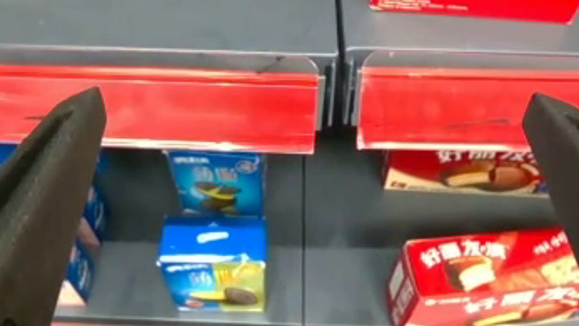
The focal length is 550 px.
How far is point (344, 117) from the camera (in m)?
0.26
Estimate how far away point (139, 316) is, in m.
0.57
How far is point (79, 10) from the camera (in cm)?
27.3
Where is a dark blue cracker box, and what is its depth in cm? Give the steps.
Location: (212, 248)
Endpoints: (159, 263), (266, 263)
Size in the image = 266 - 159 = 107 px
True size ≈ 9.5 cm
Depth = focal length · true size / size in the image = 550 · 9.5 / 107 = 48.8 cm
